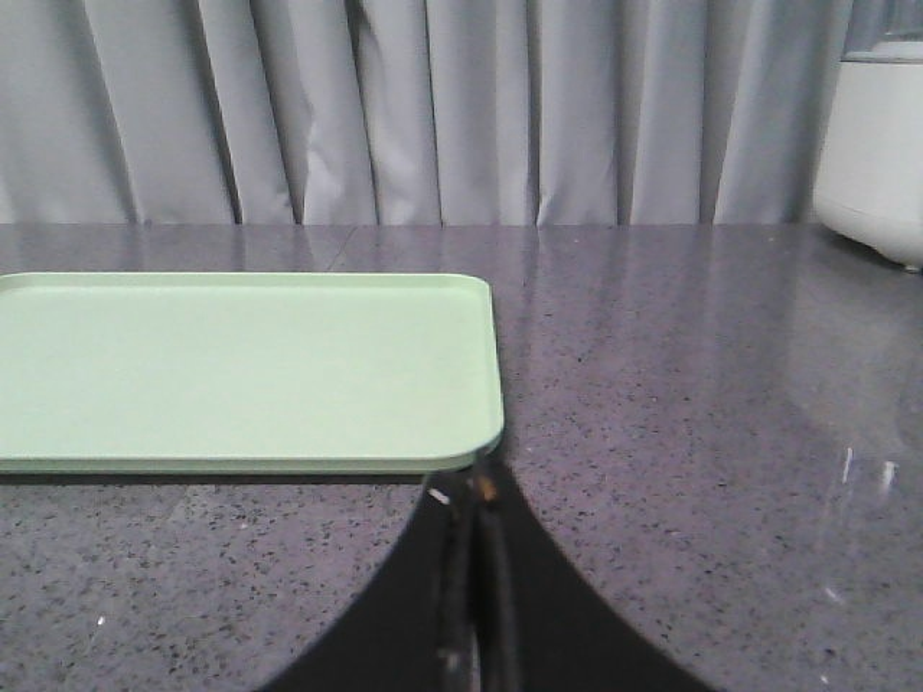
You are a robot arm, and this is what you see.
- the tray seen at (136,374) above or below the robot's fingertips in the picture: above
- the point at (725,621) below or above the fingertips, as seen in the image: below
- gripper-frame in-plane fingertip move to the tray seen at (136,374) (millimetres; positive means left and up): [183, -92]
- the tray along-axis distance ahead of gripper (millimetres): 264
